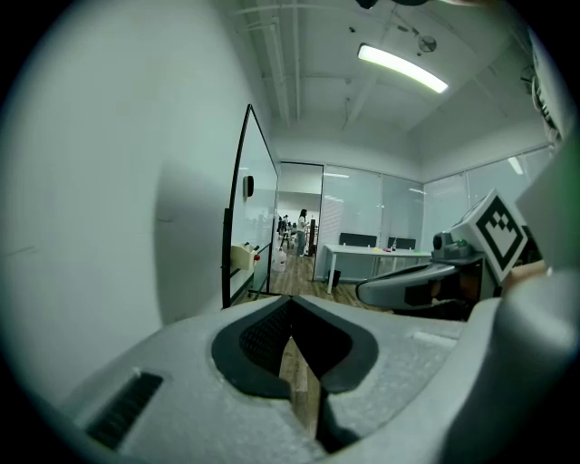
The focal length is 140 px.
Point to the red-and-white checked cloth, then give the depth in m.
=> No red-and-white checked cloth in view, so I can't say.
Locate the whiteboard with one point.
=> x=259, y=226
